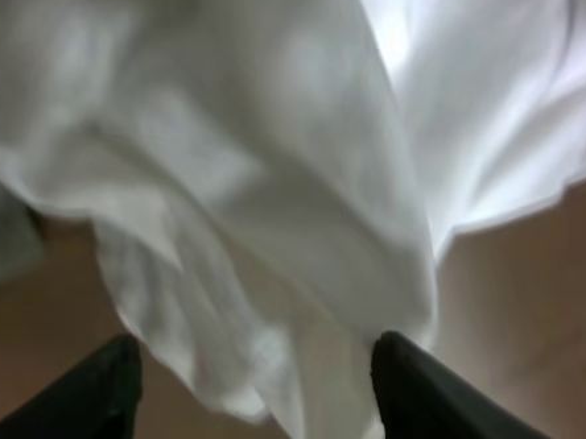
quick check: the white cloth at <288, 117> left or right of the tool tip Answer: right
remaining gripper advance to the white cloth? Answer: about 3.1 in
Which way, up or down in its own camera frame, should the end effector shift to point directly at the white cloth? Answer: up
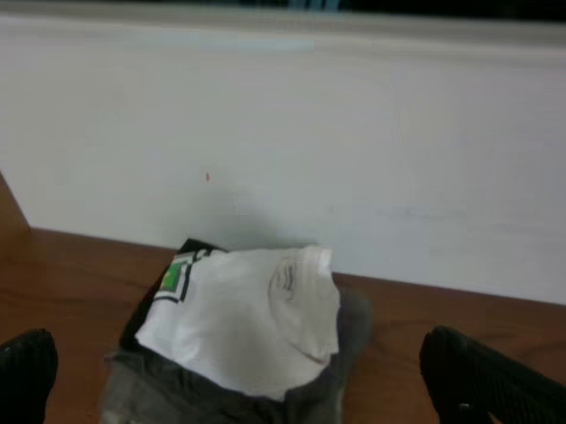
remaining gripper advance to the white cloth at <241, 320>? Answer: about 10.5 in
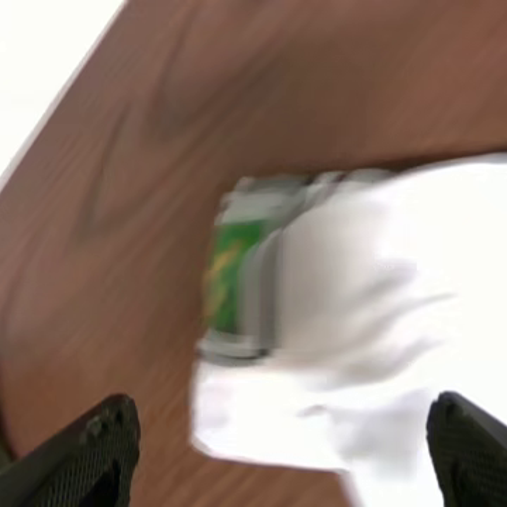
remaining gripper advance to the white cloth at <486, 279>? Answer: about 3.7 in
